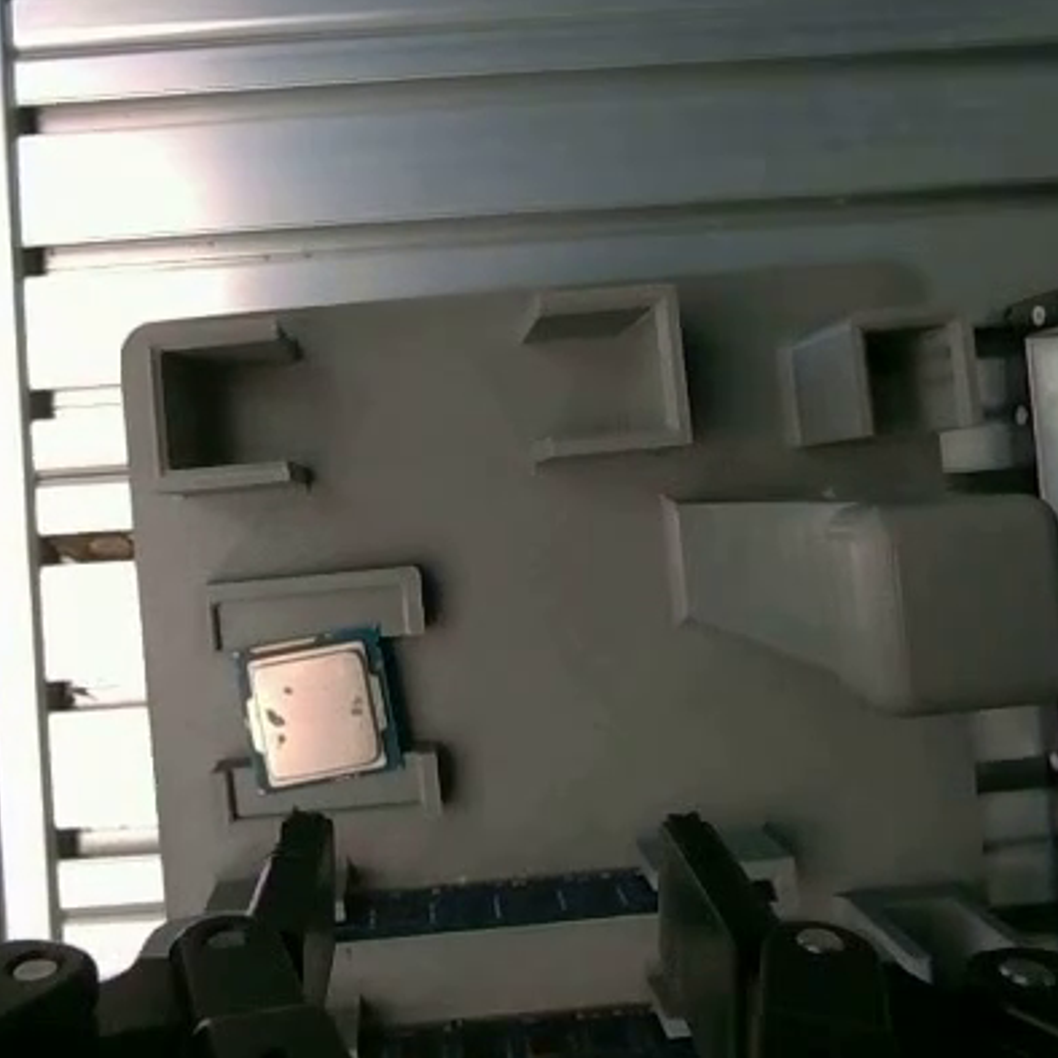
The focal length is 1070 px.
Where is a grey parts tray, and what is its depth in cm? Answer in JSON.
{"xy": [573, 718], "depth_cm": 28.2}
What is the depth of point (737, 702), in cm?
28.2
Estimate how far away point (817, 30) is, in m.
0.30
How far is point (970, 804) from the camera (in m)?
0.28
